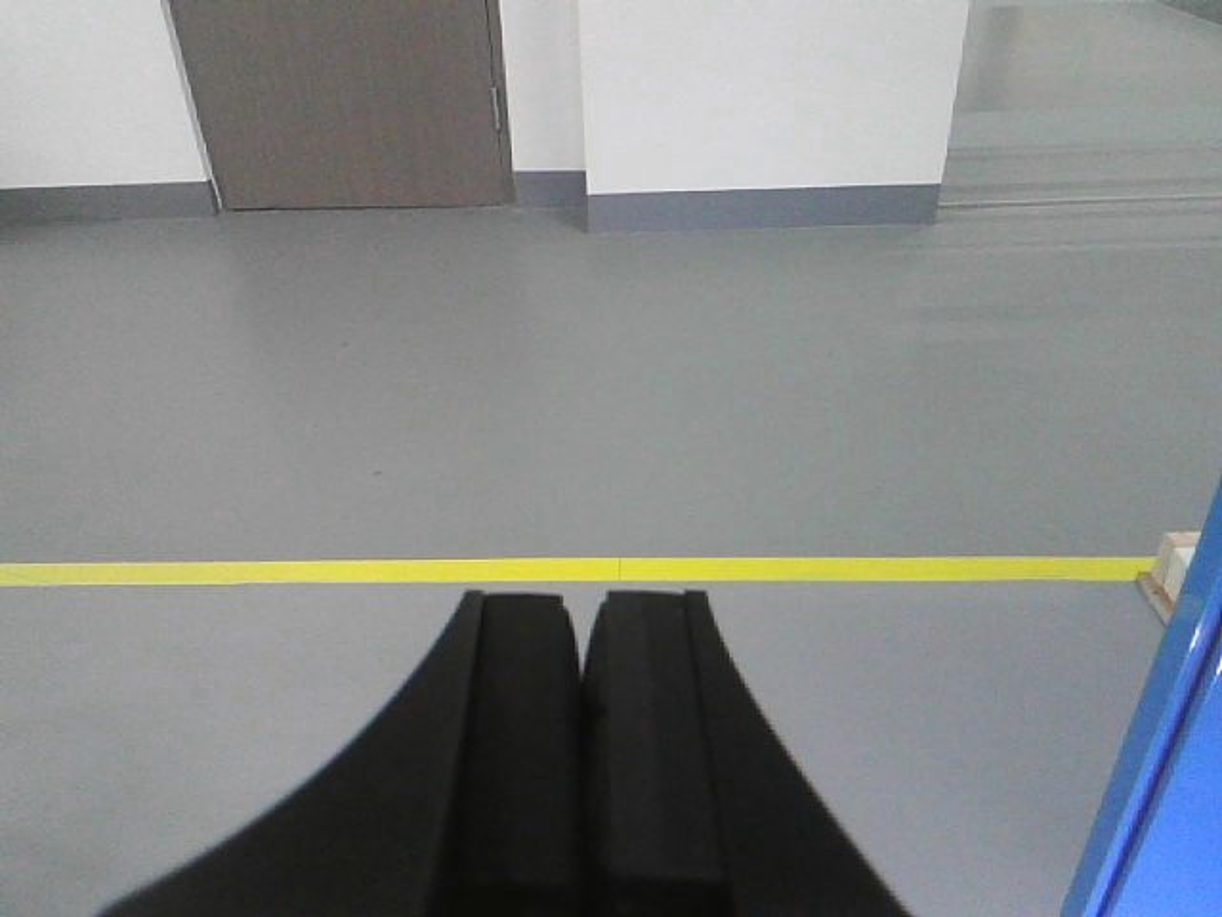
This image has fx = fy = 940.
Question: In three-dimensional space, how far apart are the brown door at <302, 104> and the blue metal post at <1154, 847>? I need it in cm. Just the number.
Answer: 272.4

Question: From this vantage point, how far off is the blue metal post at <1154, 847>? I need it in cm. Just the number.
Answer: 55.8

